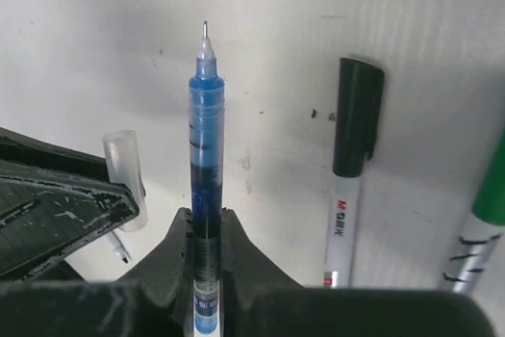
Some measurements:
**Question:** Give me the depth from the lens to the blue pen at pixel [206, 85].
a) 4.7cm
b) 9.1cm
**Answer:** b

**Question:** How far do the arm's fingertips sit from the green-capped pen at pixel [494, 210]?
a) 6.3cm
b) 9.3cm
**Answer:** b

